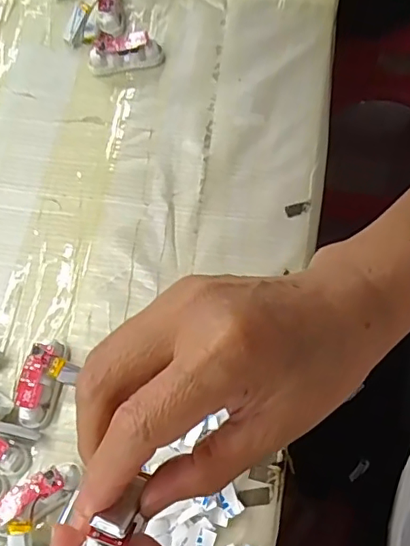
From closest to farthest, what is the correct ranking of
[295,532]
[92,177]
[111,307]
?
[111,307]
[92,177]
[295,532]

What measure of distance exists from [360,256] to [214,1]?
36.9cm

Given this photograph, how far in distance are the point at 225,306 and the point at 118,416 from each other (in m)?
0.053

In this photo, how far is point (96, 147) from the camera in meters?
0.462

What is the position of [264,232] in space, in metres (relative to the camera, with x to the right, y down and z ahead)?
(0.044, -0.026, 0.411)

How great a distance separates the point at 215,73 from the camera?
48.9 cm

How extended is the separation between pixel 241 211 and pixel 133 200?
0.083 metres

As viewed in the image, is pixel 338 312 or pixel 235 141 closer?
pixel 338 312

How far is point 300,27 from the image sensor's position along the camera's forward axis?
50.2 cm

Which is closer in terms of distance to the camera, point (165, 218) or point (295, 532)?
point (165, 218)

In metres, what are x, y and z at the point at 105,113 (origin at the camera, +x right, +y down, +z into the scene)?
(-0.082, -0.126, 0.480)

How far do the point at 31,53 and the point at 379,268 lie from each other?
40.2 cm

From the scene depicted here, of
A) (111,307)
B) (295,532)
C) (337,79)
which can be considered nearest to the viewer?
(111,307)

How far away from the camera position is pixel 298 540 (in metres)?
0.564

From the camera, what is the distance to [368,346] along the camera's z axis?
219 millimetres

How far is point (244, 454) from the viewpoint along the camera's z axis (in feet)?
0.652

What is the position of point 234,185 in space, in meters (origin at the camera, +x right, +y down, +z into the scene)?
(0.023, -0.062, 0.434)

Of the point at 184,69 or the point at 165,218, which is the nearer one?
the point at 165,218

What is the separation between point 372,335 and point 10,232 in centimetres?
30.5

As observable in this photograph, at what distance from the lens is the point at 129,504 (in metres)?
0.197

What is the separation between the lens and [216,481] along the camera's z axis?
197 mm

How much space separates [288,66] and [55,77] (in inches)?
7.76

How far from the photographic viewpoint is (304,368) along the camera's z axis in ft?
0.646
